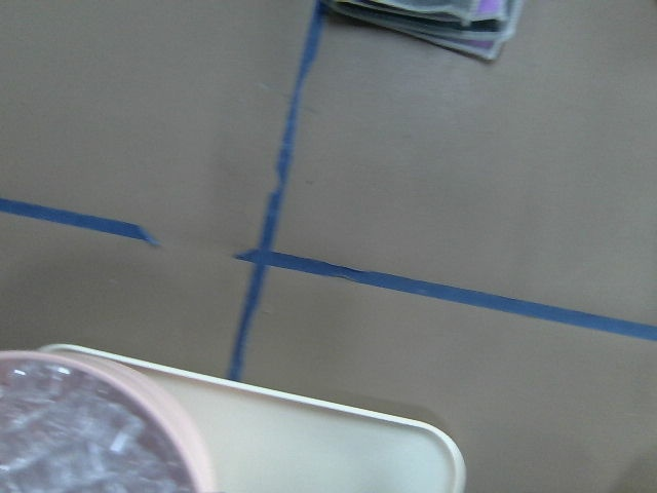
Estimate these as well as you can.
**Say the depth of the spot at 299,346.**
Around 33.2 centimeters.

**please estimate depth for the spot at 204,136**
Close to 33.8 centimeters.

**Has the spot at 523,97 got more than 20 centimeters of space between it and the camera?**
yes

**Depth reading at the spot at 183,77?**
I'd estimate 34.0 centimeters.

